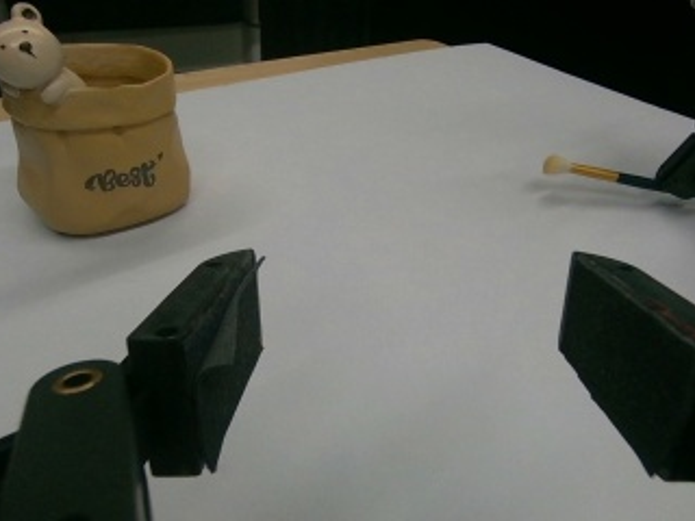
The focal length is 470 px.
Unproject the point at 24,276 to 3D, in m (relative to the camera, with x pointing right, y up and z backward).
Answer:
(-0.153, -0.008, -0.229)

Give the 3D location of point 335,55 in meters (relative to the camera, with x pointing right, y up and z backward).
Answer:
(-0.015, 0.263, -0.604)

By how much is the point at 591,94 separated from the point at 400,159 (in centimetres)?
31.2

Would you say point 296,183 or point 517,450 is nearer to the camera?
point 517,450

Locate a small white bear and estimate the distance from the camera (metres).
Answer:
(20, 48), 0.192 metres

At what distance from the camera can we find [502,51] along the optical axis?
0.631m

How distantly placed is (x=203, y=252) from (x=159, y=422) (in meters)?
0.192

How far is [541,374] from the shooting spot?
8.24 inches

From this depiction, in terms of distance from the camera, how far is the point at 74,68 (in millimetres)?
258

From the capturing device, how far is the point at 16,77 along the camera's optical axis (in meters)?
0.197

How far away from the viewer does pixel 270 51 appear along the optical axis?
220.5cm

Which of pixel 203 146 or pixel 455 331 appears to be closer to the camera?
pixel 455 331

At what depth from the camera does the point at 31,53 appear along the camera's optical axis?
0.193 metres

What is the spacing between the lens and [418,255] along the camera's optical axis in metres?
0.269

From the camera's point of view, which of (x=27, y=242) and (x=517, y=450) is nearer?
(x=517, y=450)

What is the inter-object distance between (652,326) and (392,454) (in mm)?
123

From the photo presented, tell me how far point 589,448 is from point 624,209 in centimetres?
21.5

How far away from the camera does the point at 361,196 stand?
31.3 centimetres
